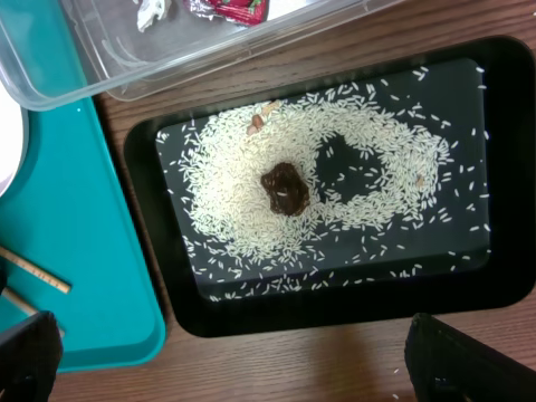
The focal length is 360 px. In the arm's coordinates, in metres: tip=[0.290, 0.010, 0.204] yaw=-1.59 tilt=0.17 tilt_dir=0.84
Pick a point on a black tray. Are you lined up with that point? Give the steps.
Black tray: pixel (491, 283)
Going straight down, the gripper lands at: (266, 163)
Error right in the image ≈ 0.183 m
Error up in the image ≈ -0.088 m
Image right, in the arm's axes = (cos(yaw), sin(yaw)) = (cos(-1.59), sin(-1.59)) = (-0.019, -1.000)
Image up, in the arm's axes = (-sin(yaw), cos(yaw)) = (1.000, -0.019)
Move = error right × image right + error up × image up = 0.183 × (-0.019, -1.000) + (-0.088) × (1.000, -0.019) = (-0.091, -0.181) m
Goal = tip + move = (0.290, 0.010) + (-0.091, -0.181) = (0.199, -0.171) m
Distance to move = √((-0.091)² + (-0.181)²) = 0.203 m
Lined up (within 0.02 m)? 0.203 ≥ 0.02, so no
